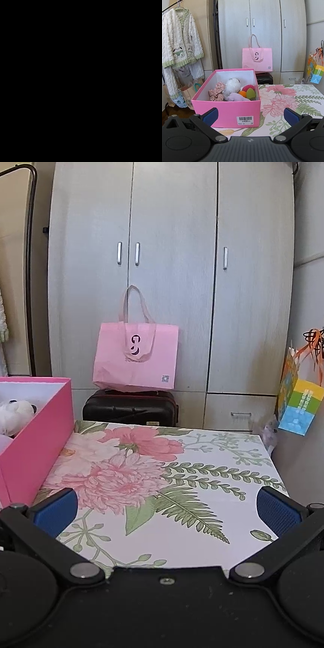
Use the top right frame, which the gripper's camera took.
**Tell me how wide the barcode label at (245, 120) is. Report lengths in metres. Roughly is fine. Tell me briefly.**
About 0.05 m, judging by the image.

**From where the camera stands, is the black suitcase at (264, 78) or the floral tablecloth at (283, 101) closer? Tell me briefly.**
The closer one is the floral tablecloth.

**Can you measure the black suitcase at (264, 78) to the barcode label at (245, 120) in metres? Roughly is fine. Tell me briefly.**
About 0.78 m.

